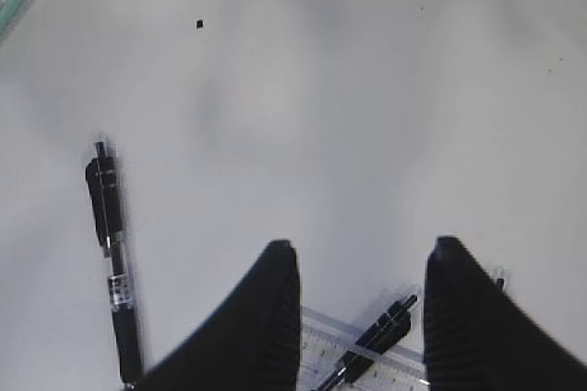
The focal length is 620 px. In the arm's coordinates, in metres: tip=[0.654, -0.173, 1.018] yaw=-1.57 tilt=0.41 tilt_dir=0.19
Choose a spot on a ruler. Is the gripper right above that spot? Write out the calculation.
Ruler: at (363, 369)
Where the gripper would land: (383, 158)
Offset right in the picture ≈ -0.011 m
Offset up in the picture ≈ -0.111 m
Picture right, in the arm's axes = (cos(yaw), sin(yaw)) = (cos(-1.57), sin(-1.57)) = (0.001, -1.000)
Picture up, in the arm's axes = (-sin(yaw), cos(yaw)) = (1.000, 0.001)
Move = offset right × picture right + offset up × picture up = -0.011 × (0.001, -1.000) + (-0.111) × (1.000, 0.001) = (-0.111, 0.011) m
Goal = tip + move = (0.654, -0.173) + (-0.111, 0.011) = (0.543, -0.162) m
Distance to move = √((-0.111)² + 0.011²) = 0.112 m
Lined up (within 0.02 m)? 0.112 ≥ 0.02, so no
